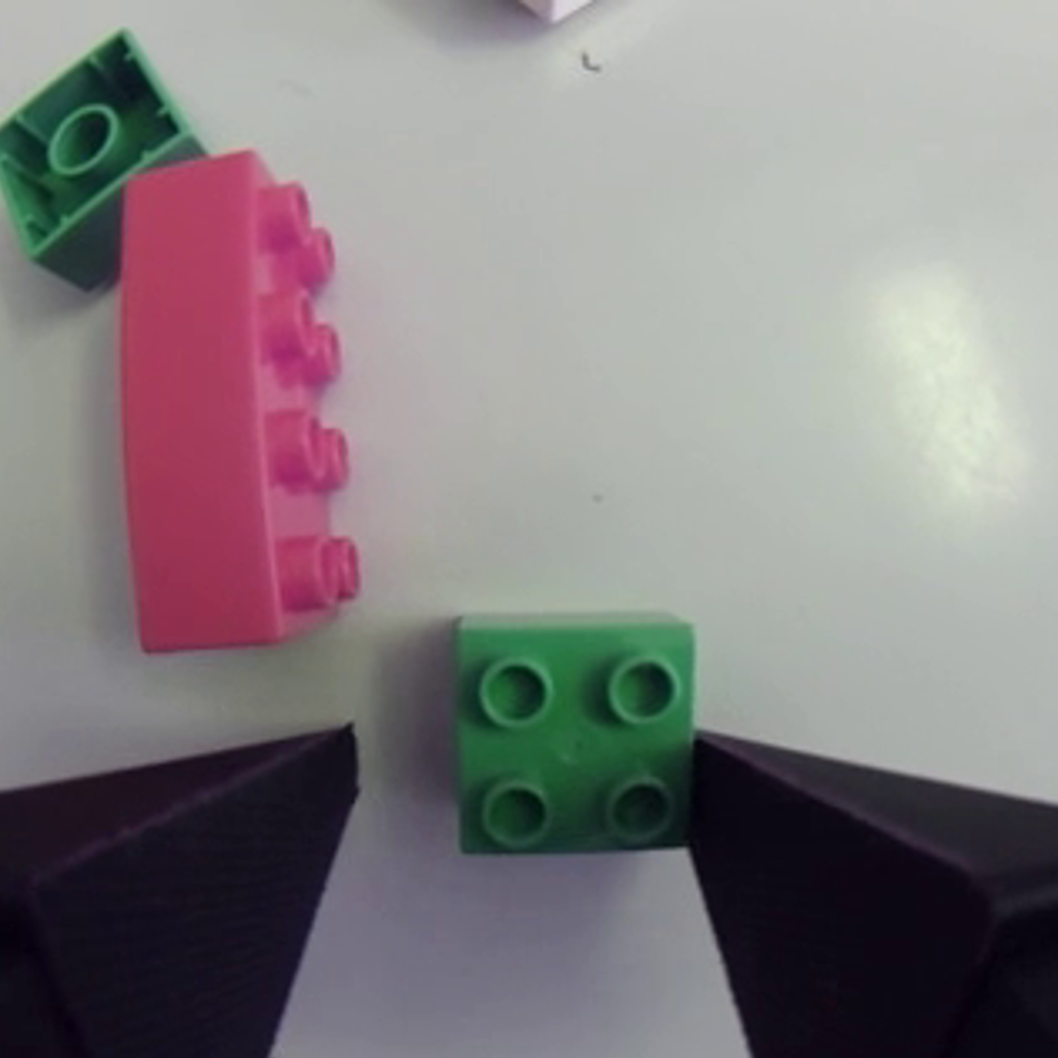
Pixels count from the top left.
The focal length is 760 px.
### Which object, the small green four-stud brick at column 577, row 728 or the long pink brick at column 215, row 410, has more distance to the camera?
small green four-stud brick

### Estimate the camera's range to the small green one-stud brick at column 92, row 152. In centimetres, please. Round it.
10

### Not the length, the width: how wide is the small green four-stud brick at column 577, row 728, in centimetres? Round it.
3

